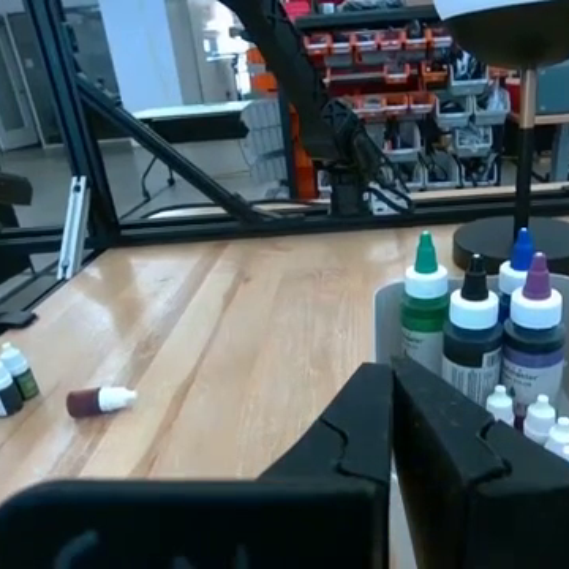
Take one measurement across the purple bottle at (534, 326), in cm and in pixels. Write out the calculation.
Actual size ~ 8.6 cm
Edge pixels: (531, 402), (537, 254)
Size in the image = sqrt((537 - 531)**2 + (402 - 254)**2) = 148 px
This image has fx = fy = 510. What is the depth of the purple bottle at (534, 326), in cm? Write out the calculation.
Depth = focal length * actual size / size in the image = 510 * 8.6 / 148 = 29.6 cm
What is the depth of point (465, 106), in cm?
202.1
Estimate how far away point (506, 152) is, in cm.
230.1
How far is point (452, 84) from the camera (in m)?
1.975
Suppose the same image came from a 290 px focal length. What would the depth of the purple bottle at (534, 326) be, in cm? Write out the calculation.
Depth = focal length * actual size / size in the image = 290 * 8.6 / 148 = 16.9 cm
